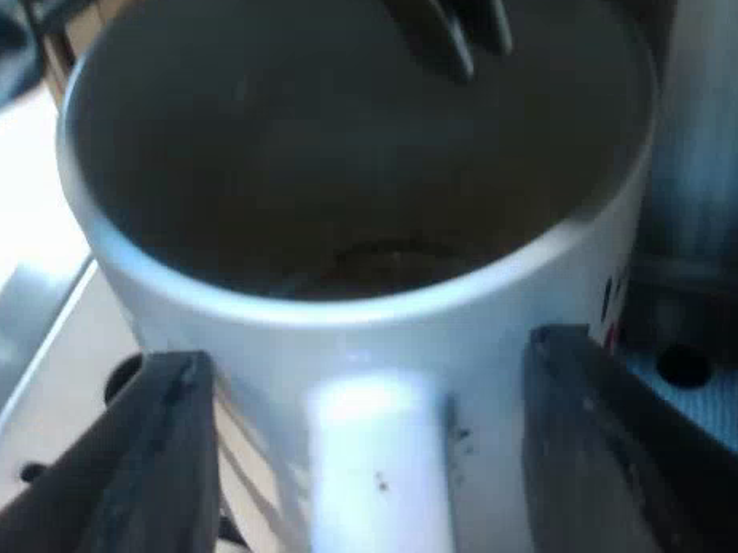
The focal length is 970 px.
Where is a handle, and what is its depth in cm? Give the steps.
Location: (380, 496)
Edges: (311, 465), (445, 462)
Span in pixels = √((445 - 311)² + (465 - 462)²) = 134 px
Physical span ≈ 1.6 cm
Depth = focal length · physical span / span in pixels = 970 · 1.6 / 134 = 11.6 cm
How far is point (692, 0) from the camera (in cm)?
16.7
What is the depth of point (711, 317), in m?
0.21
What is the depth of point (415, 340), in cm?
11.3
